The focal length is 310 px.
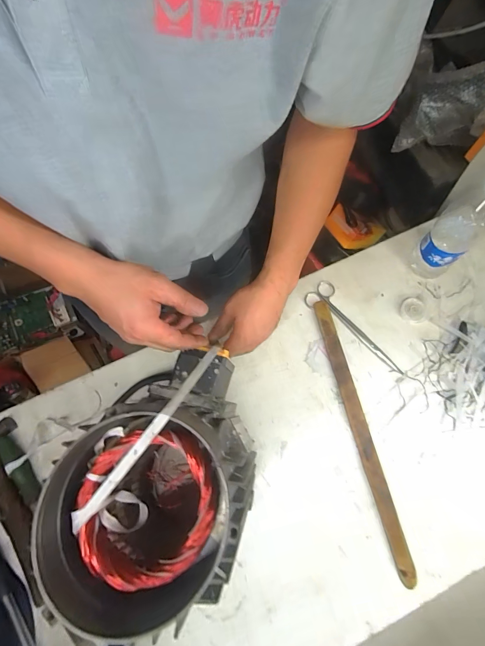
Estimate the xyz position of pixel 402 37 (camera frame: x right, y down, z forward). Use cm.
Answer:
(13.7, -24.4, 22.9)

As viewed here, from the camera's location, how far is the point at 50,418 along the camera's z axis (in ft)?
1.716

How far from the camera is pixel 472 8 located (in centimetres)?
52.4

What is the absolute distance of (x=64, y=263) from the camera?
30.9 cm

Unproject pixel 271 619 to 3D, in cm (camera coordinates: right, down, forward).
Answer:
(4.1, 37.4, 43.0)

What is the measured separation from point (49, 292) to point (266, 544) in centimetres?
98.0

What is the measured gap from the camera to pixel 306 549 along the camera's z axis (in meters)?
0.447

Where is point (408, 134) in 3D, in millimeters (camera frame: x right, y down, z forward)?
(345, -392, 574)

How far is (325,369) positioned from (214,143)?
0.363m

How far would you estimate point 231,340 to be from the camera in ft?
1.398

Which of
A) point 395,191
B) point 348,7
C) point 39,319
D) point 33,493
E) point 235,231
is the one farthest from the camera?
point 39,319

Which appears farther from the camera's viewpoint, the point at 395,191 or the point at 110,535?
the point at 395,191

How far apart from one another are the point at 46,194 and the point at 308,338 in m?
0.391

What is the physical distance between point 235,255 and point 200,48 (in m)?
0.373

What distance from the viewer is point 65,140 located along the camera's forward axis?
0.219m

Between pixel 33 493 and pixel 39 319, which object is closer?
pixel 33 493

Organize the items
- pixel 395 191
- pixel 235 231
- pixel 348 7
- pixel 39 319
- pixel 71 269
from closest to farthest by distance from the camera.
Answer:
pixel 348 7, pixel 71 269, pixel 235 231, pixel 395 191, pixel 39 319

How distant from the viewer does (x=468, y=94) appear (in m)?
0.472

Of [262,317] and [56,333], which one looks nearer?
[262,317]

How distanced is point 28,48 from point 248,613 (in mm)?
598

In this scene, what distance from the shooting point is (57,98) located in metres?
0.198

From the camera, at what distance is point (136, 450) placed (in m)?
0.304

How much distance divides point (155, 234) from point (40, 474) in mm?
409
